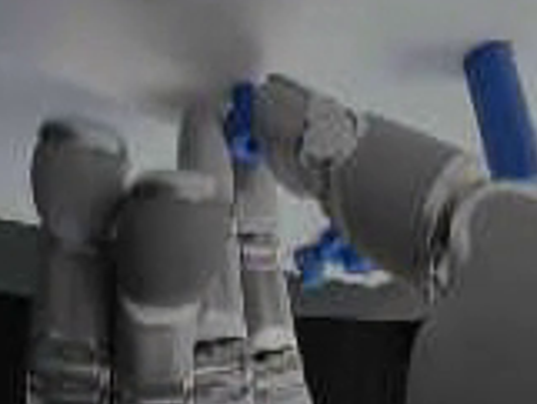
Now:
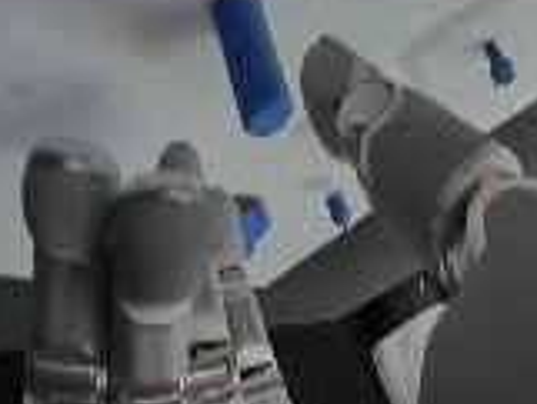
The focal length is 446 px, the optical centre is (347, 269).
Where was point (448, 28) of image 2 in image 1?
out of view
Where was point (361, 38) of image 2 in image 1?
out of view
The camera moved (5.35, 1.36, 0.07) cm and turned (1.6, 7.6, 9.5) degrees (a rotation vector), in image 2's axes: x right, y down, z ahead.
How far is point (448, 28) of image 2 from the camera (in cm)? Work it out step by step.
Same point in image 1: out of view, so can't triangulate
Depth by eye ≈ 20.0 cm
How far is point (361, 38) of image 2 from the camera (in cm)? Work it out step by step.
Same point in image 1: out of view, so can't triangulate
Depth by eye ≈ 18.7 cm
